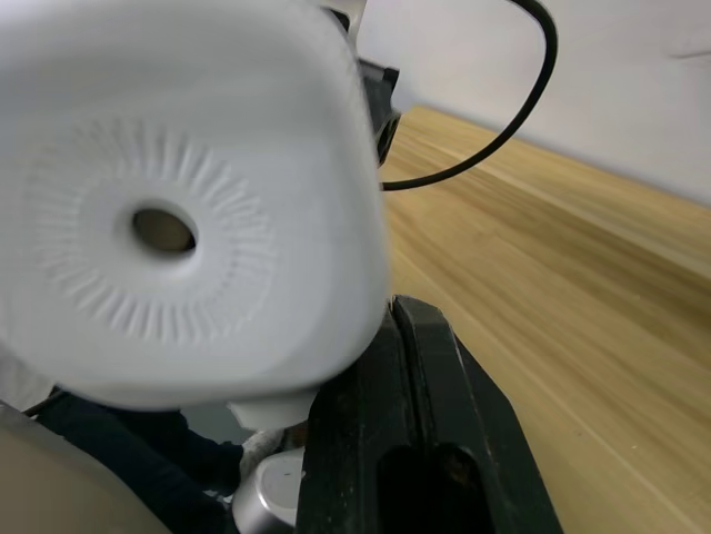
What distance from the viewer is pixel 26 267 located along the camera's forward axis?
0.06 metres

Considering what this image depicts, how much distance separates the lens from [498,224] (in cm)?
44.2

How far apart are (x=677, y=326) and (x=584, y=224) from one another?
0.12 meters

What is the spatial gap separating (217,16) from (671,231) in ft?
1.30

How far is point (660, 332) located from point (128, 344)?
1.137 feet

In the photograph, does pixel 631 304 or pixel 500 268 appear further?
pixel 500 268

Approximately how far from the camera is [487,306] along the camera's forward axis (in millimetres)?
388

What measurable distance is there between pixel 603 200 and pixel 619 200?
13mm

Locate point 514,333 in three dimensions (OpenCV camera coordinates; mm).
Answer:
(132, 54, 359)

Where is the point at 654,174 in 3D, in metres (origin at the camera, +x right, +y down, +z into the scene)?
(0.261, -0.082, 0.374)

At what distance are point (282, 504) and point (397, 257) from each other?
269mm

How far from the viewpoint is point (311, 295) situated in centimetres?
6.0

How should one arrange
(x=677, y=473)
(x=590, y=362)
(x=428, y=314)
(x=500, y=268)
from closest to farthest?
1. (x=428, y=314)
2. (x=677, y=473)
3. (x=590, y=362)
4. (x=500, y=268)

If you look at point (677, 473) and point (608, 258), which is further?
point (608, 258)

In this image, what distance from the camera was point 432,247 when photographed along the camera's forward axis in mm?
468

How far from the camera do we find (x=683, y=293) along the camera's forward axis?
311 millimetres

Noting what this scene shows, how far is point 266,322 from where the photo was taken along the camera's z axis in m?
0.06

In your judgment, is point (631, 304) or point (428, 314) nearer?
point (428, 314)

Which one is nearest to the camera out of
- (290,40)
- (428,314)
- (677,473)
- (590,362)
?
(290,40)

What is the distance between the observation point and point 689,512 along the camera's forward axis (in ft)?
0.79

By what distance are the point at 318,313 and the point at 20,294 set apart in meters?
0.04

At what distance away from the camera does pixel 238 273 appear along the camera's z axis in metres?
0.06

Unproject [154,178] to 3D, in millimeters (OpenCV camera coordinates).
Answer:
(-27, -12, 59)
